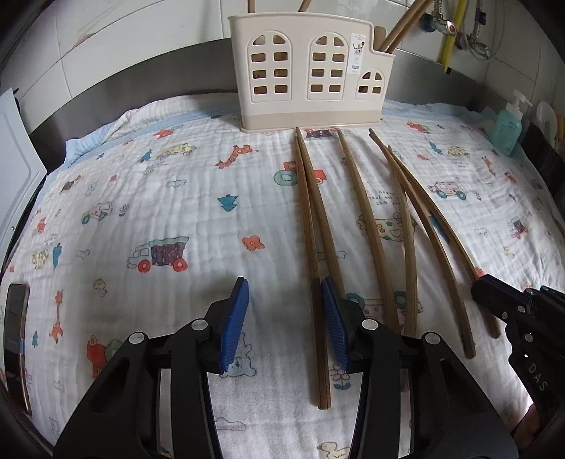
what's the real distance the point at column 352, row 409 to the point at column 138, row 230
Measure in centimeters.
19.6 cm
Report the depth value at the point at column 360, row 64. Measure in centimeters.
18.2 cm
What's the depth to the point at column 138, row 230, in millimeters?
151 mm
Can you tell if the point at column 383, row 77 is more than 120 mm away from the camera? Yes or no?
yes
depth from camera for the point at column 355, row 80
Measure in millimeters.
199 mm
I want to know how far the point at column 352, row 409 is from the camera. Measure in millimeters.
81 mm
